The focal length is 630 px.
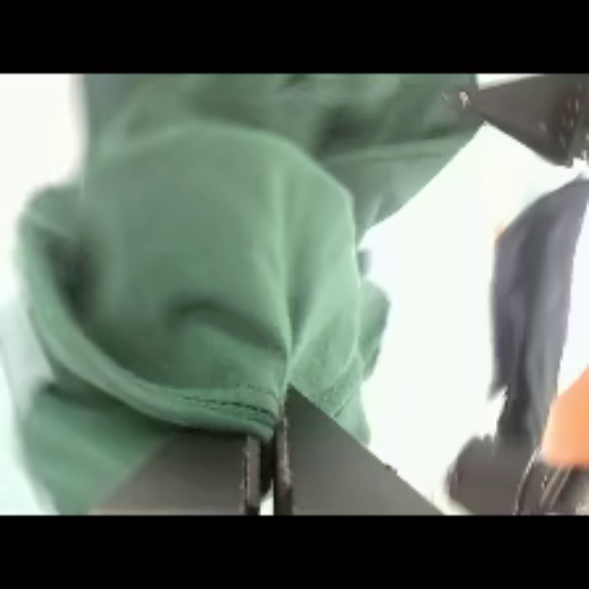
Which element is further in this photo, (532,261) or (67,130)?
(532,261)

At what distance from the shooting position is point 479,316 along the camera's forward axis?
2.257 feet

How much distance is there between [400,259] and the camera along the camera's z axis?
1.781 ft

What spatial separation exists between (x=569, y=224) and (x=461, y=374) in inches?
9.94

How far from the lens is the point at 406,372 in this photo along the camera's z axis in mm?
584

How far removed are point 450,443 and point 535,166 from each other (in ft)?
1.11

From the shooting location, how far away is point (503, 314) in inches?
28.53

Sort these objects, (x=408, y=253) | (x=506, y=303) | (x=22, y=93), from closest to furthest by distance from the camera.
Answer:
(x=22, y=93) < (x=408, y=253) < (x=506, y=303)

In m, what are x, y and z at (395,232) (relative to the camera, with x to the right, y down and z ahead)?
(0.101, -0.060, 0.529)

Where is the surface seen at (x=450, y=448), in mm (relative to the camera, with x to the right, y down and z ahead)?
(189, 154, 676)

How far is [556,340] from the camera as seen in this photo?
31.05 inches

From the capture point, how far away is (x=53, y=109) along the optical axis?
276 millimetres

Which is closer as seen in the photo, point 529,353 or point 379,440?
point 379,440

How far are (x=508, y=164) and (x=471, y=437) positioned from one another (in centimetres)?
30.1

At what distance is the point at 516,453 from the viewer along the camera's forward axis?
65.2 centimetres

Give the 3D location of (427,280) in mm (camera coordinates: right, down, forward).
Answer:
(141, -23, 583)

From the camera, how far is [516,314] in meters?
0.73

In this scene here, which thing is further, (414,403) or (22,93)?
(414,403)

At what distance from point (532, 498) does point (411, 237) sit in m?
0.28

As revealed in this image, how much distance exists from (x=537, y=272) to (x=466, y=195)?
184mm

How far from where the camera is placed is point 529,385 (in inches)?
30.36

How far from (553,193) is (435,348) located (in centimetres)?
30.1

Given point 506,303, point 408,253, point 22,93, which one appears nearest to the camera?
point 22,93
